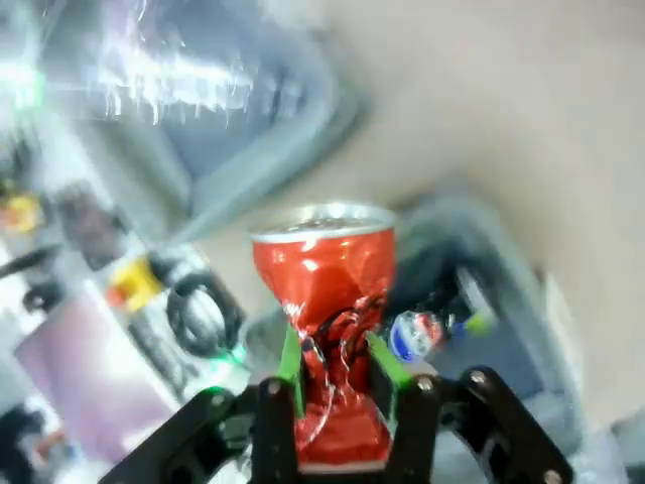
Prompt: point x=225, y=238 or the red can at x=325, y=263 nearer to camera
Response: The closer one is the red can at x=325, y=263.

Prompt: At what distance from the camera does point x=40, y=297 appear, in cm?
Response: Estimated at 62 centimetres.

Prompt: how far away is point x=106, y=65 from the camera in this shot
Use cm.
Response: About 30 centimetres.

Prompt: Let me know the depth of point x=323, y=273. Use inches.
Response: Maybe 5 inches.

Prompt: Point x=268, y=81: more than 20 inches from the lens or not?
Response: No

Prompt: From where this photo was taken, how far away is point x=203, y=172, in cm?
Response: Maybe 34 centimetres.

